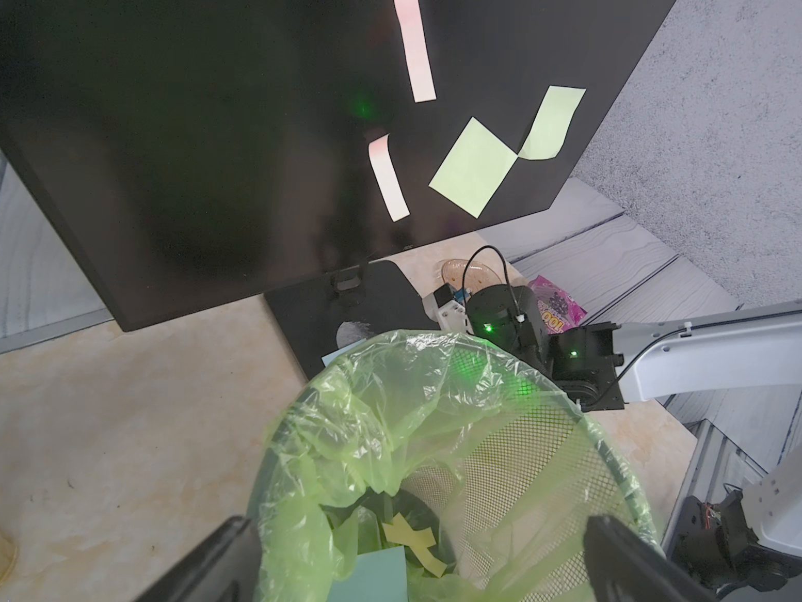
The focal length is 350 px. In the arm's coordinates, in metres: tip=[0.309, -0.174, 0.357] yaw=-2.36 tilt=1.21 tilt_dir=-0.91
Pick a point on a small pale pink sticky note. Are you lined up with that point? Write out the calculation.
Small pale pink sticky note: pixel (380, 158)
Spot straight below the gripper: (335, 580)
Offset right in the picture: about -0.010 m (measured in the arm's xy plane; from this camera angle, the point appears right of the landing spot)
Offset up in the picture: about 0.274 m
Picture right, in the arm's axes = (cos(yaw), sin(yaw)) = (cos(-2.36), sin(-2.36)) = (-0.710, -0.704)
Picture up, in the arm's axes = (-sin(yaw), cos(yaw)) = (0.704, -0.710)
Move = offset right * picture right + offset up * picture up = -0.010 * (-0.710, -0.704) + 0.274 * (0.704, -0.710) = (0.200, -0.188) m
Goal = tip + move = (0.309, -0.174) + (0.200, -0.188) = (0.509, -0.362) m
Length of the move = sqrt(0.200^2 + (-0.188)^2) = 0.274 m
Lined up (within 0.02 m)? 0.274 >= 0.02, so no
